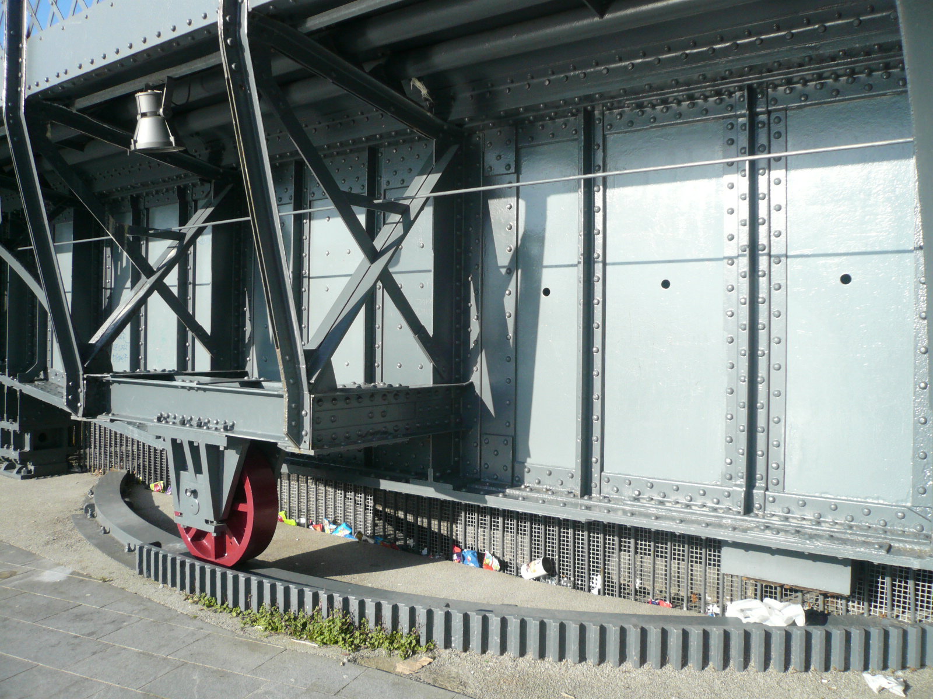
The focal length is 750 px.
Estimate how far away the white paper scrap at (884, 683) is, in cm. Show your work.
Edges: (864, 679), (905, 685)
Actual size ≈ 18.6 cm
Size in the image = √((905 - 864)² + (685 - 679)²) = 41 px
Depth = focal length × actual size / size in the image = 750 × 18.6 / 41 = 340.2 cm
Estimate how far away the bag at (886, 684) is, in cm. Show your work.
Edges: (865, 681), (905, 687)
Actual size ≈ 18.2 cm
Size in the image = √((905 - 865)² + (687 - 681)²) = 40 px
Depth = focal length × actual size / size in the image = 750 × 18.2 / 40 = 341.2 cm
